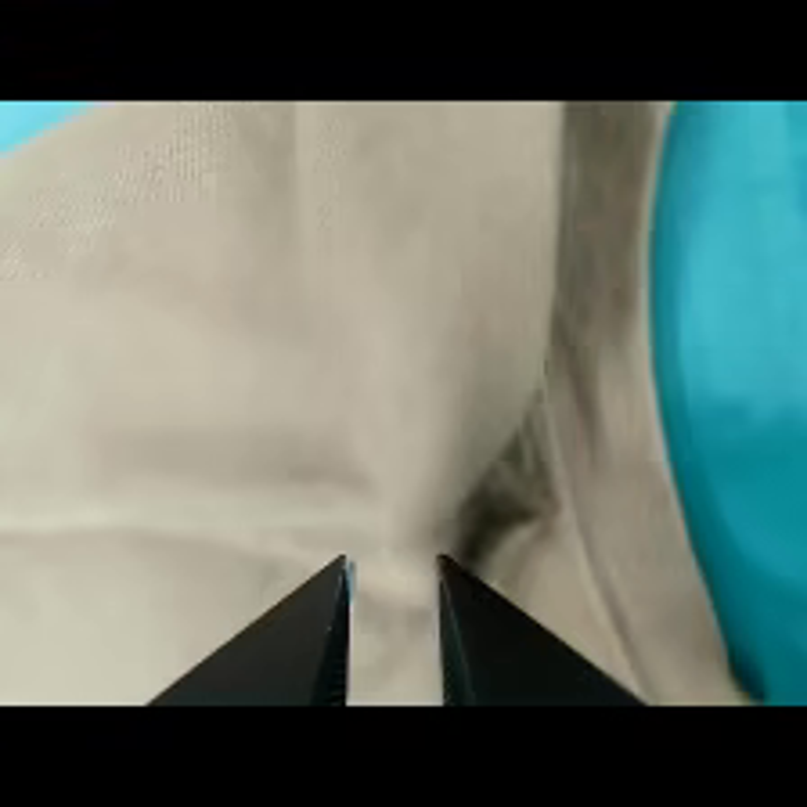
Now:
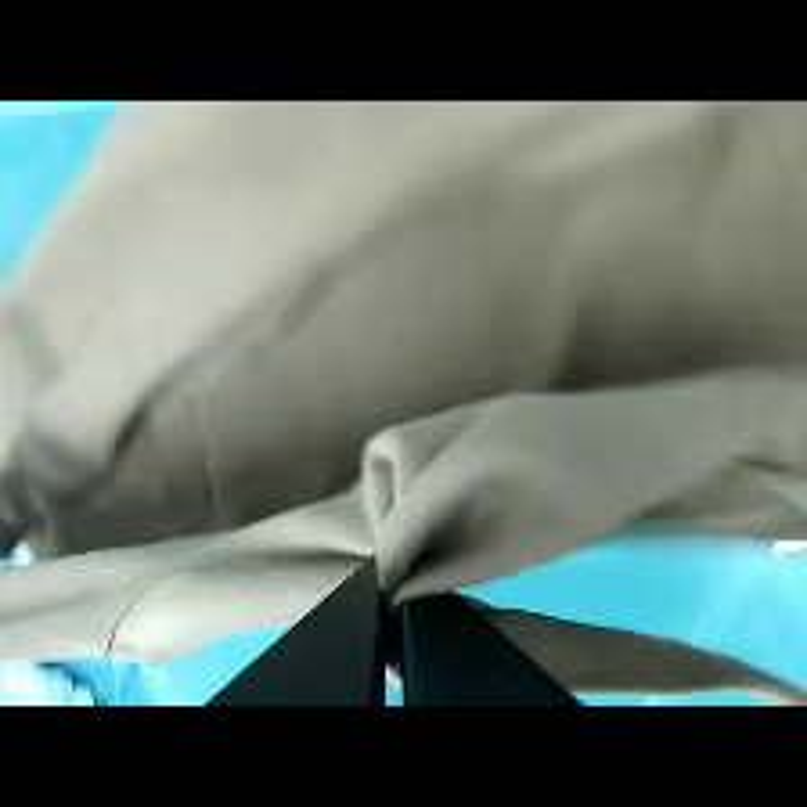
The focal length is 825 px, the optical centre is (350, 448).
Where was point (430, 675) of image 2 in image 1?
on the gripper
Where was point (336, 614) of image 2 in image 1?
on the gripper
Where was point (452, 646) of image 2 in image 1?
on the gripper
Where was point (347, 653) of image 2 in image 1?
on the gripper
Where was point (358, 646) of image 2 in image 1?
on the gripper
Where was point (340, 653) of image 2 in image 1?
on the gripper
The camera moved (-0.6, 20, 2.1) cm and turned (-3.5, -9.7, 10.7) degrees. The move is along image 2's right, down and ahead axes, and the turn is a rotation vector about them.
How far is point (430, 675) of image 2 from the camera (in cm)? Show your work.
In image 1: it moves with the camera, so can't triangulate
Depth by eye: about 11.5 cm
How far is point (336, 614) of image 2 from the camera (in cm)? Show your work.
In image 1: it moves with the camera, so can't triangulate
Depth by eye: about 13.4 cm
